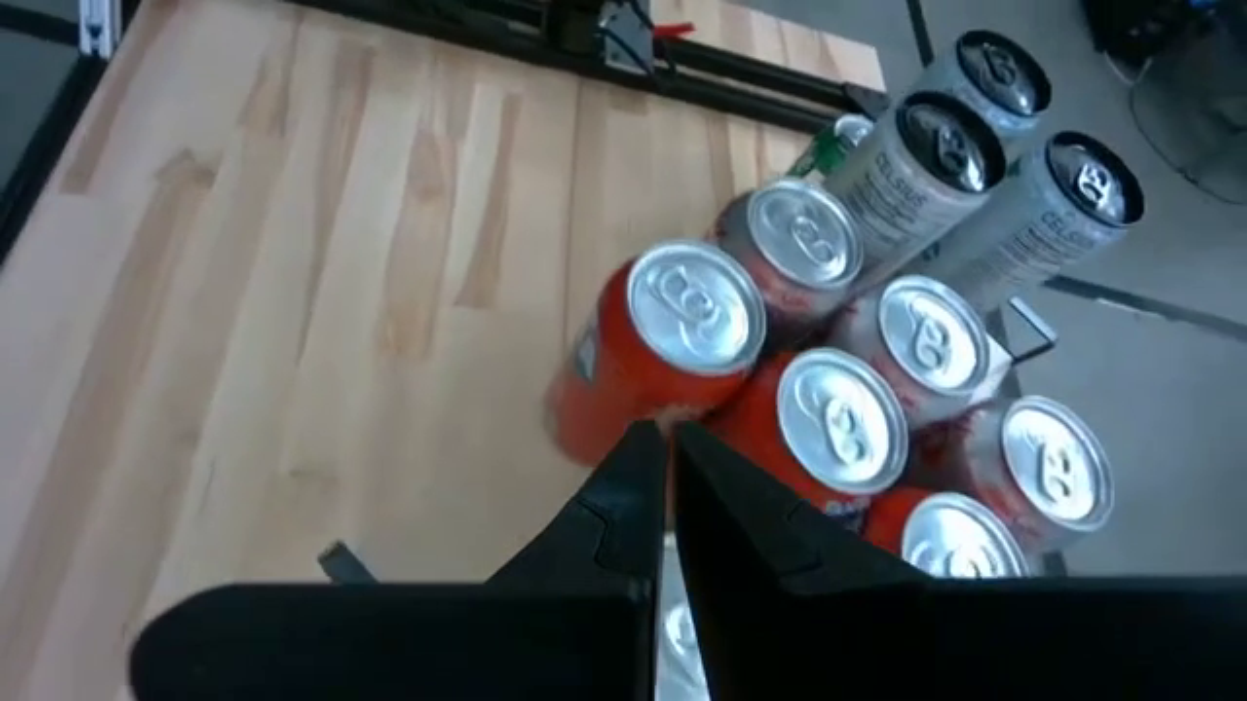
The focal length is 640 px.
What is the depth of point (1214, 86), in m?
2.678
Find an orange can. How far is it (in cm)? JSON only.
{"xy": [811, 419], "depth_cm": 22.6}
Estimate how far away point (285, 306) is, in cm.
45.4
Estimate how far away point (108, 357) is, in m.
0.406
